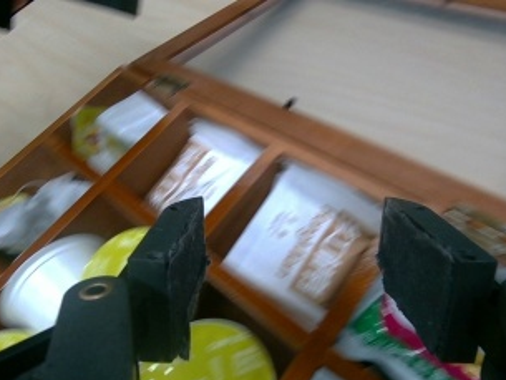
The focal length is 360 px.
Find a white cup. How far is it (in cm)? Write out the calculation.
Position in the image: (48, 287)
Endpoints: (15, 328), (69, 236)
Apparent size = sqrt((69 - 15)**2 + (328 - 236)**2) = 107 px
Actual size ~ 4.6 cm
Distance = focal length * actual size / apparent size = 360 * 4.6 / 107 = 15.5 cm
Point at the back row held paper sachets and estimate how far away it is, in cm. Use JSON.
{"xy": [309, 249], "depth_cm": 14.8}
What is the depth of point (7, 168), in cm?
20.0
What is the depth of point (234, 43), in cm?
29.7
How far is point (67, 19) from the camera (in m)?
0.383
